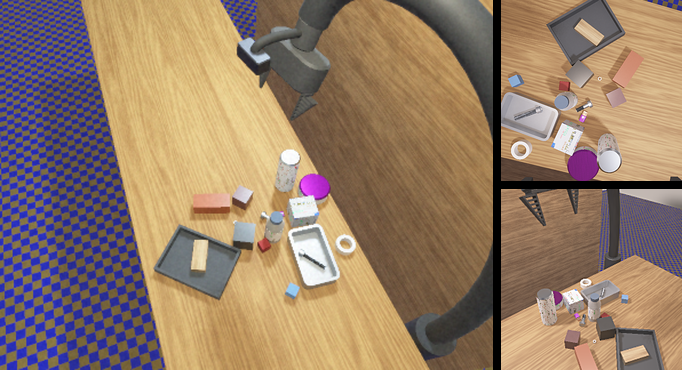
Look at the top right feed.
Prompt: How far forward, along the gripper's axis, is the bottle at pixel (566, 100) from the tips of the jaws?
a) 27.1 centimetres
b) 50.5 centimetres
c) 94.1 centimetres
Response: a) 27.1 centimetres

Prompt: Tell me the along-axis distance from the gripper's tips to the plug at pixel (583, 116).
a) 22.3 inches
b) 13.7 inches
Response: b) 13.7 inches

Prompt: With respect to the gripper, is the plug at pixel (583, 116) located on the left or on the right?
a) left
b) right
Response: a) left

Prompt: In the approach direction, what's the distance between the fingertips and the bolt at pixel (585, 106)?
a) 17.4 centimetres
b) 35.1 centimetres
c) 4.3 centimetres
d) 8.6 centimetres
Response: b) 35.1 centimetres

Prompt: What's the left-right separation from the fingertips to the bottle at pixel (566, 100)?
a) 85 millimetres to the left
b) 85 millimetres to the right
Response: a) 85 millimetres to the left

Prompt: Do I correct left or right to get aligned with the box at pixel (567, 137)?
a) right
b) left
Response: b) left

